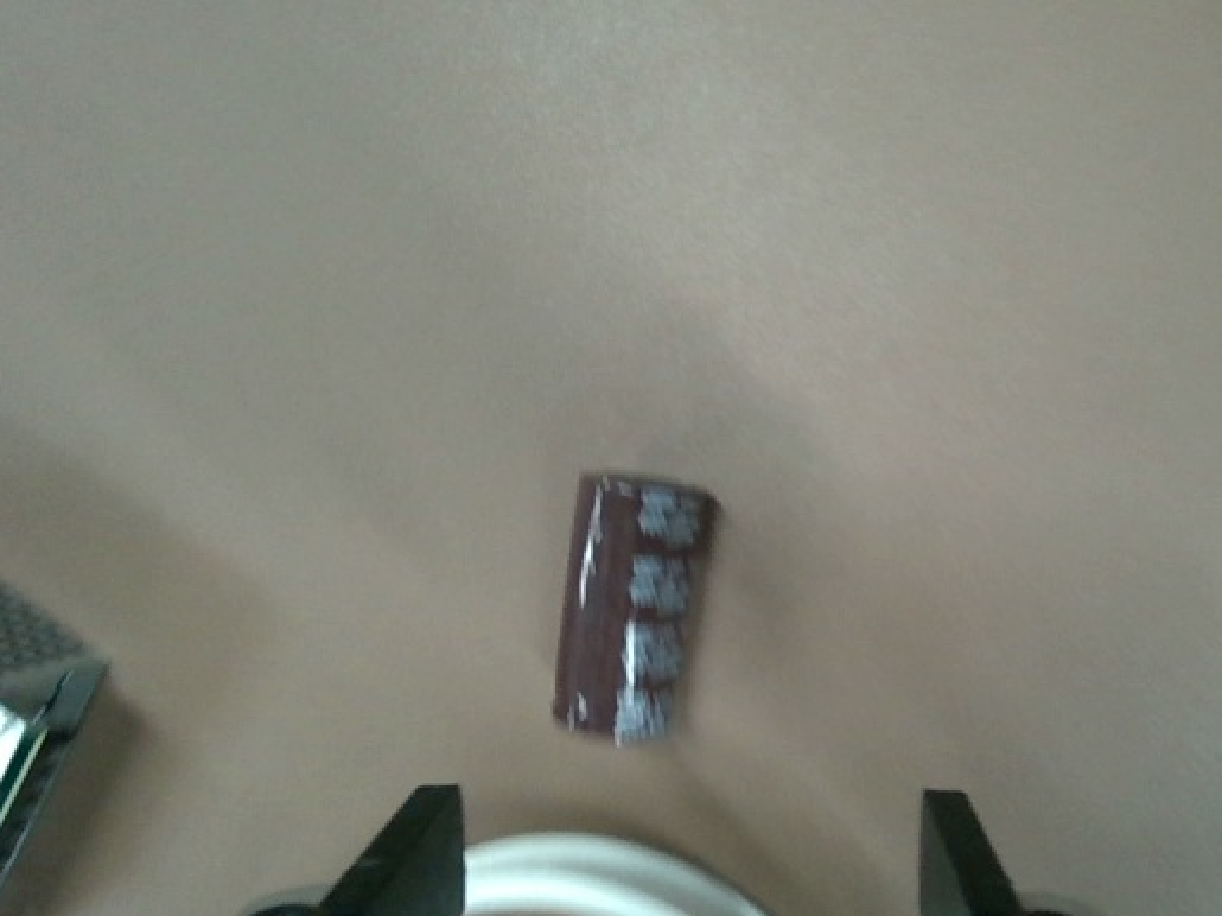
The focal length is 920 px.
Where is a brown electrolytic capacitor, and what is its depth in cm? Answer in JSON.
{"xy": [641, 530], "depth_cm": 20.8}
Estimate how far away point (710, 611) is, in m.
0.235
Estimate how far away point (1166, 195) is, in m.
0.210
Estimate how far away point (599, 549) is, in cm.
21.0
